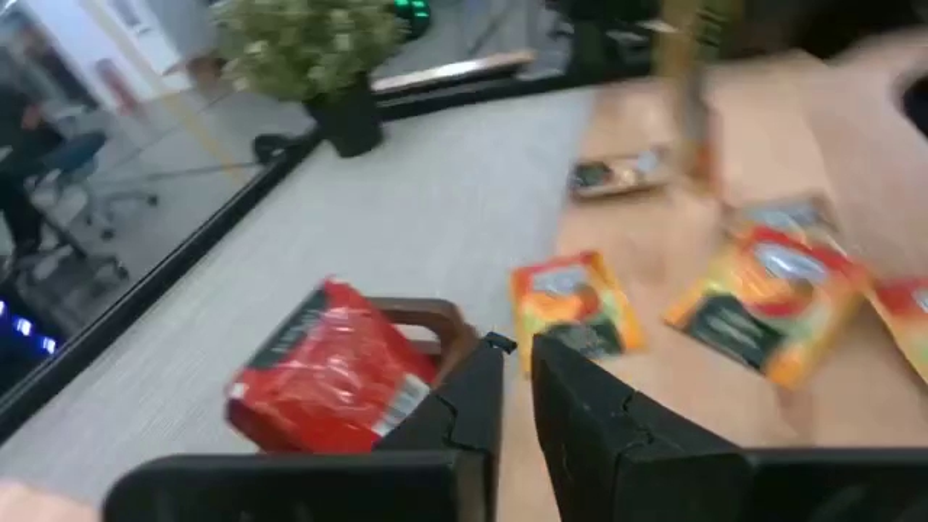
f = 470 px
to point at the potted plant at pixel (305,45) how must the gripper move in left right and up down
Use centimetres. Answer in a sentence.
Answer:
The lateral and vertical move bringing the gripper in line with the potted plant at pixel (305,45) is 16.5cm to the left and 10.0cm up.
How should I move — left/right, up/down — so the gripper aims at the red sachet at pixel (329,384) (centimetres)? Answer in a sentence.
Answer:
To center the red sachet at pixel (329,384) on the tool axis, the gripper moves 6.4cm to the left and 5.1cm down.
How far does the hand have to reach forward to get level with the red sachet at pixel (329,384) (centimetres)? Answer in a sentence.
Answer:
To be level with the red sachet at pixel (329,384), the gripper must still advance 5.9cm.
